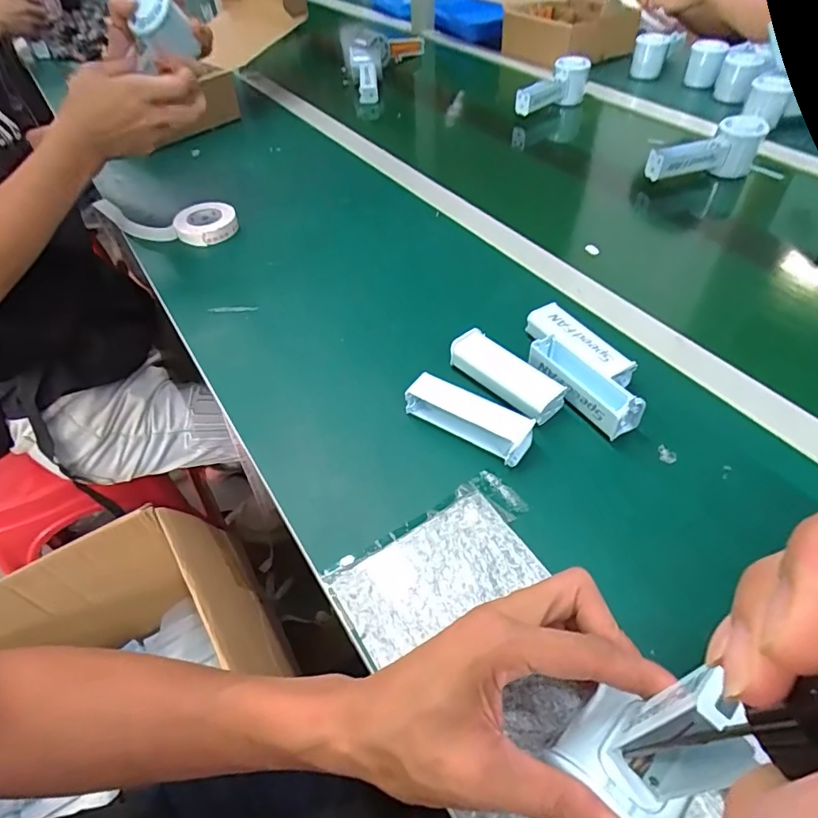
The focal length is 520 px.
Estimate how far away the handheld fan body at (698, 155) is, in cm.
67.2
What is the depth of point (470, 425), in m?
0.395
